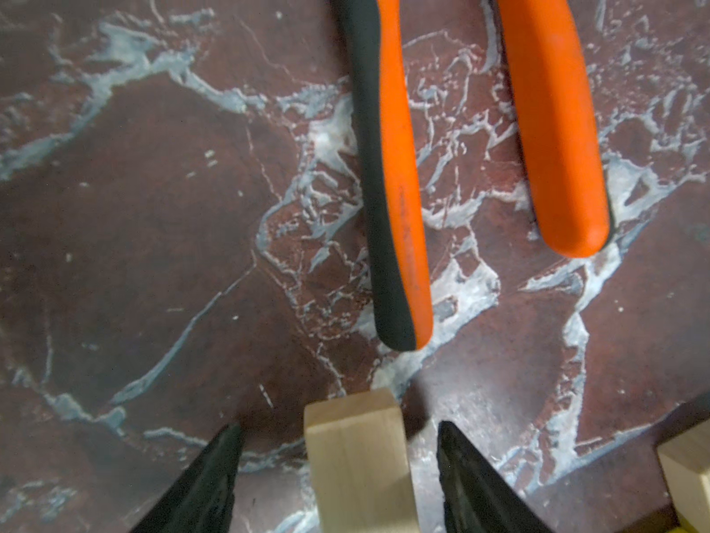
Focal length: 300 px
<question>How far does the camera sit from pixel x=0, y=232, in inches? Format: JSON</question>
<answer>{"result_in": 3.3}</answer>
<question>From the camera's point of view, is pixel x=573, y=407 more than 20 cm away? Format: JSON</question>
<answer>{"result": false}</answer>
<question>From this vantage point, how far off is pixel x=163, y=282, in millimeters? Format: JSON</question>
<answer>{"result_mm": 90}</answer>
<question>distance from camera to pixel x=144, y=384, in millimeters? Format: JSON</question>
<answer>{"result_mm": 91}</answer>
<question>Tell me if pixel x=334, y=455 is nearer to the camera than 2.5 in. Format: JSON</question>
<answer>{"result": false}</answer>
